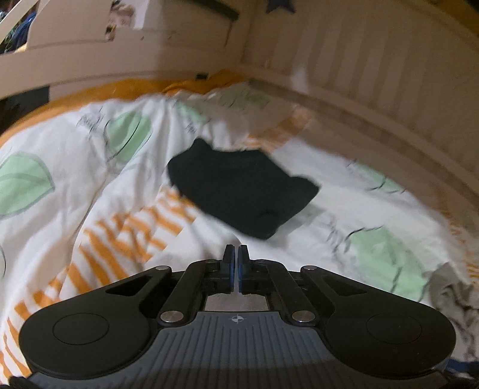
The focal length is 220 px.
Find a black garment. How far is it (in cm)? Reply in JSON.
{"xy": [242, 188], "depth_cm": 37.8}
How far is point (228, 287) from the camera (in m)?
0.098
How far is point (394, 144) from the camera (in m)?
0.922
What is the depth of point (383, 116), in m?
0.877
